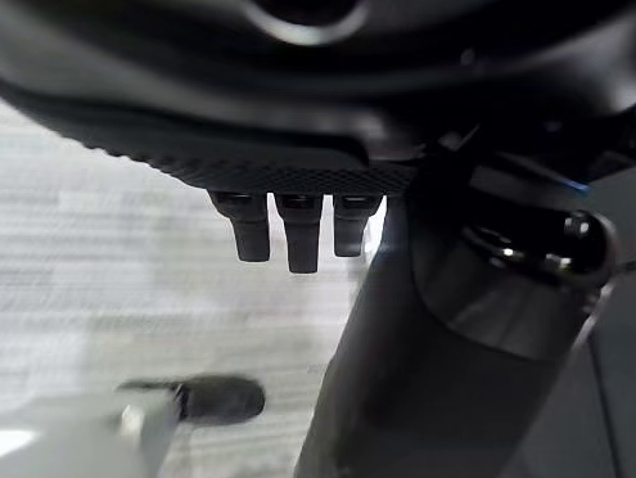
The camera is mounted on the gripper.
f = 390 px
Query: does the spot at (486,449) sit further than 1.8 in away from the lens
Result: Yes.
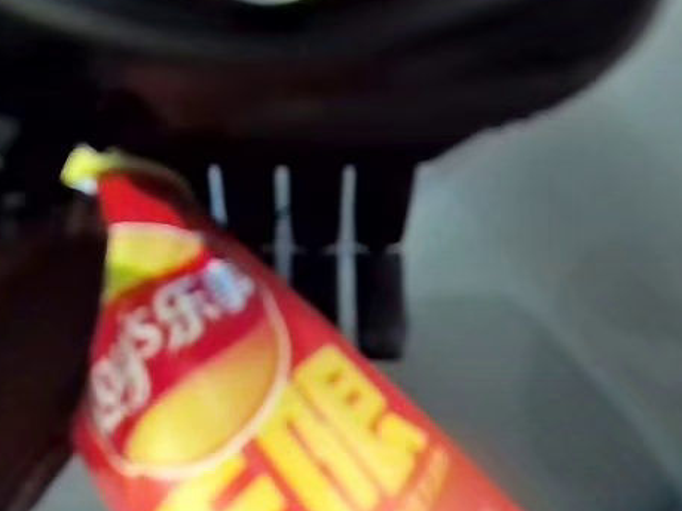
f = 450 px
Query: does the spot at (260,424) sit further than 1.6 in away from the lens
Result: Yes.
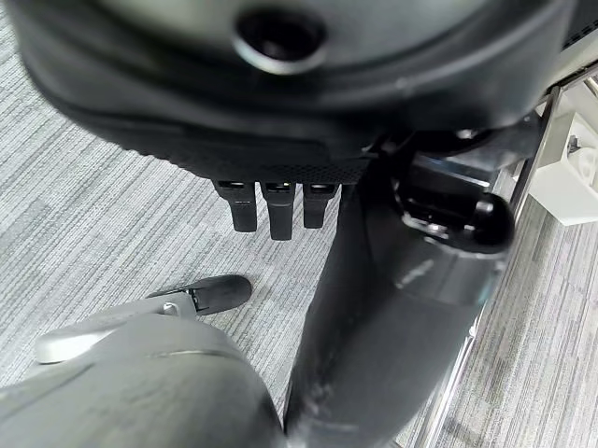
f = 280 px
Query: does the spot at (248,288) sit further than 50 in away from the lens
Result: No.
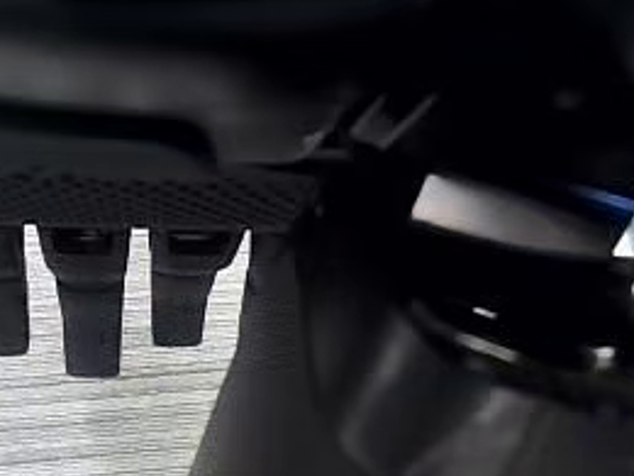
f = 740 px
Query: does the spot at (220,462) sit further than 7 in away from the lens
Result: No.
